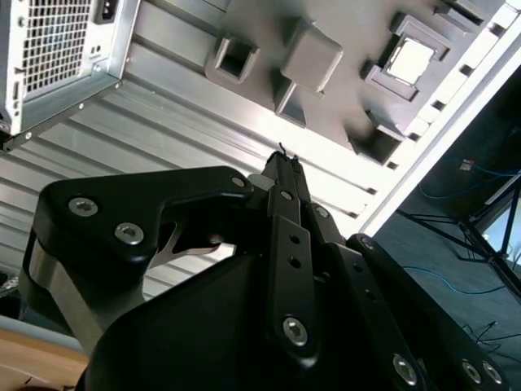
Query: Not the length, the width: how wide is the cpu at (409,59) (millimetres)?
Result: 35 mm.
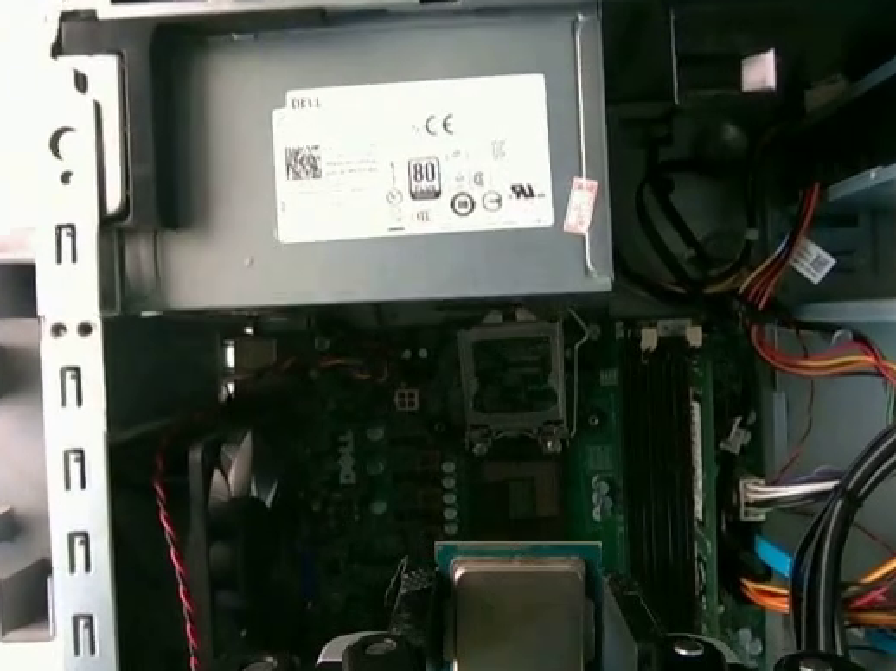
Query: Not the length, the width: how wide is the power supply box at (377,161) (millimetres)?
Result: 79 mm.
